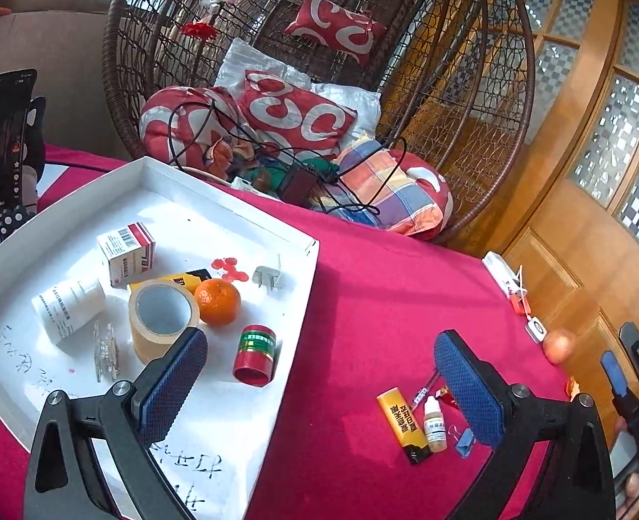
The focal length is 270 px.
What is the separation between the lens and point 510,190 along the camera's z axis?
640 mm

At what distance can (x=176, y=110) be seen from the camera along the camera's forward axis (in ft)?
1.12

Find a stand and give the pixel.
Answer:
[37,136]

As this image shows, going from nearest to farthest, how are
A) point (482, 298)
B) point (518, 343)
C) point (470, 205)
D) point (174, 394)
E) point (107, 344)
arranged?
point (174, 394)
point (107, 344)
point (518, 343)
point (482, 298)
point (470, 205)

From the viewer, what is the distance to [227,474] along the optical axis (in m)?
0.13

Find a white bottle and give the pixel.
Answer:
(71, 311)

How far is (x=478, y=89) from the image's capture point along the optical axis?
2.074ft

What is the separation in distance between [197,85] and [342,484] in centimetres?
86.2

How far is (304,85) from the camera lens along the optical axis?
801 mm

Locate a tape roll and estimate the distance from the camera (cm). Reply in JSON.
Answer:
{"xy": [163, 317], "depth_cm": 15.7}

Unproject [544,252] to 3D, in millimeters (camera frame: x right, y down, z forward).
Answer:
(608, -19, 557)

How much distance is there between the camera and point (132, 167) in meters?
0.26

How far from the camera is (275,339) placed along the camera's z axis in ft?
0.68

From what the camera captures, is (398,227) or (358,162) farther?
(358,162)

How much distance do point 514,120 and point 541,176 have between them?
0.17 metres

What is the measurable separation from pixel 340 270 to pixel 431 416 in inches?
8.41

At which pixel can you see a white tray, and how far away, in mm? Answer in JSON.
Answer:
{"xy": [243, 215], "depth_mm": 307}

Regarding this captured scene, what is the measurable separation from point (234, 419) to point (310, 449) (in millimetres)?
61

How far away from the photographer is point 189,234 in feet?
0.91

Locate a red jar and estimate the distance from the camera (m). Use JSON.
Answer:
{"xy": [256, 354], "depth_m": 0.186}

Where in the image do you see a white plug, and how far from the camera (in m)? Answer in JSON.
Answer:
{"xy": [270, 276], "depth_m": 0.270}

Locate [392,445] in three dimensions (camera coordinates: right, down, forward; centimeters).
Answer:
(6.5, 16.5, 19.8)

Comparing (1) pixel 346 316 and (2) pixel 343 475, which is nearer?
(2) pixel 343 475
